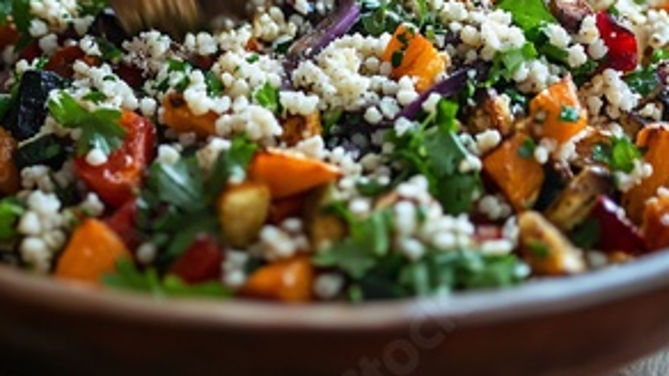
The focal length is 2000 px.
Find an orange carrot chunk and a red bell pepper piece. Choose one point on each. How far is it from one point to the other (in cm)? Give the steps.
Orange carrot chunk: pixel (90, 253), depth ≈ 54.1 cm
Red bell pepper piece: pixel (122, 163), depth ≈ 57.0 cm
Difference across the image ≈ 2.4 cm
Depth difference = 57.0 − 54.1 = 2.9 cm
Total distance = √(difference across the image² + depth difference²) = √(2.4² + 2.9²) = 3.8 cm
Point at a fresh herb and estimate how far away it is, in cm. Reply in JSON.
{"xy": [161, 283], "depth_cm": 53.5}
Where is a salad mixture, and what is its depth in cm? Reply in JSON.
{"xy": [319, 97], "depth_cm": 59.2}
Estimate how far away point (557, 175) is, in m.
0.574
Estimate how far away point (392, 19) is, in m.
0.627
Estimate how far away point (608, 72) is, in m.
0.612
